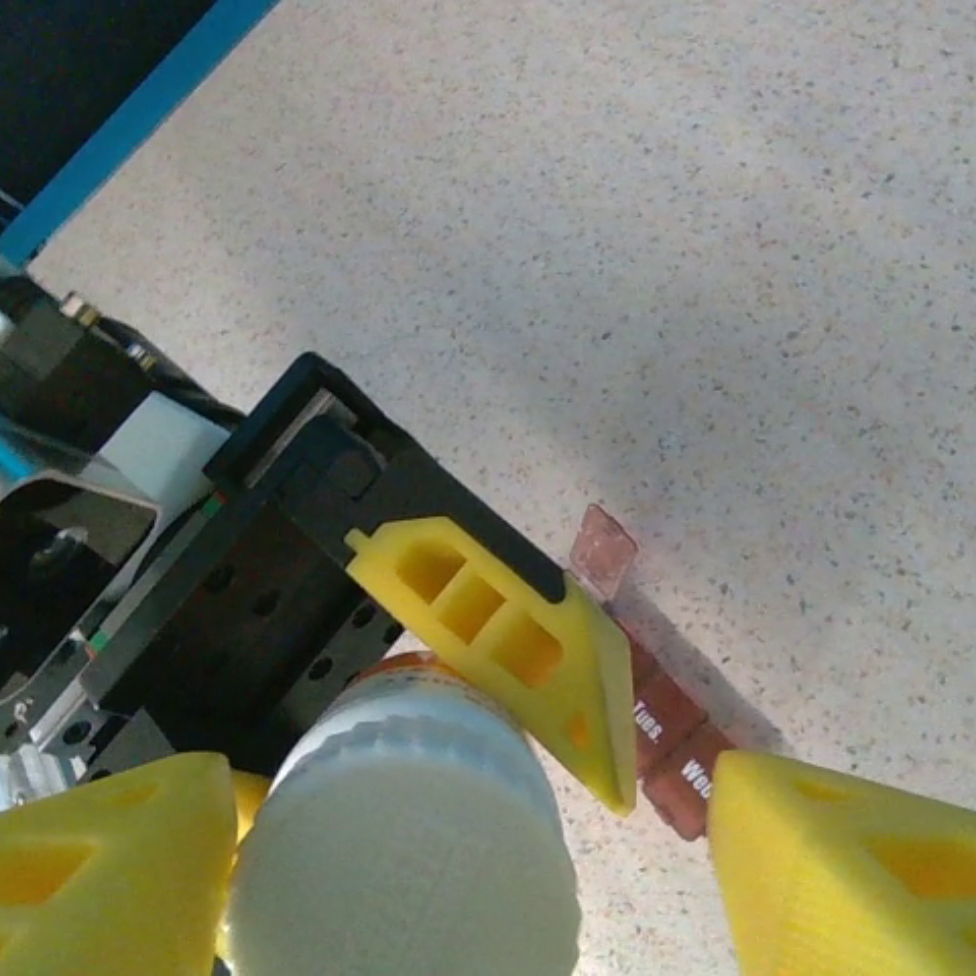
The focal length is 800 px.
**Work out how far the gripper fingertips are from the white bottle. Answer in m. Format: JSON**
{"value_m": 0.010}

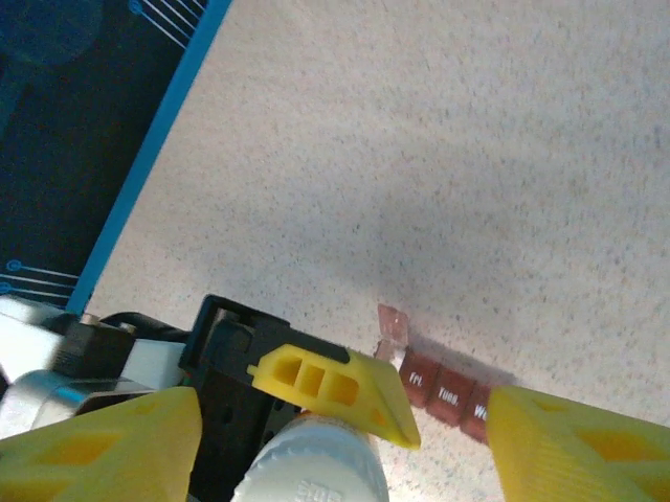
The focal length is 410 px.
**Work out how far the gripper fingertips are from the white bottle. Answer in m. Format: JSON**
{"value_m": 0.021}

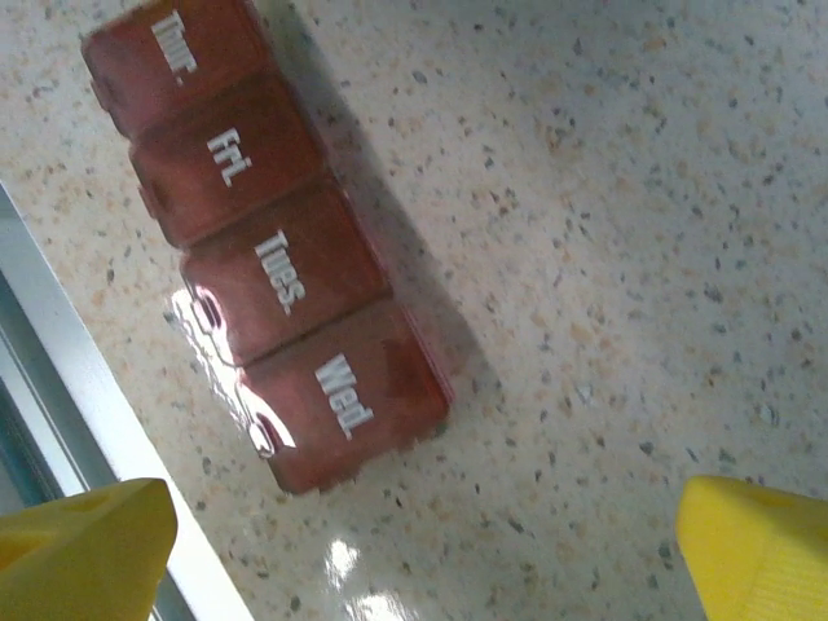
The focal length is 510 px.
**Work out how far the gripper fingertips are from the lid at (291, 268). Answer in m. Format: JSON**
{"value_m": 0.055}

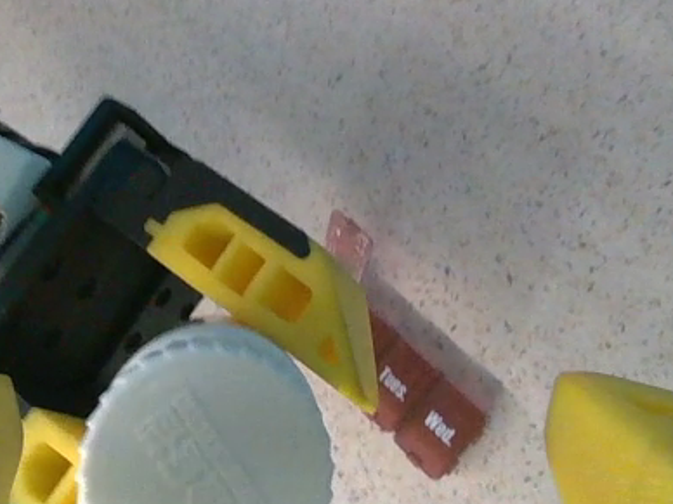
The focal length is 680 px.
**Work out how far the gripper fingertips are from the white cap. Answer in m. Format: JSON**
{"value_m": 0.024}

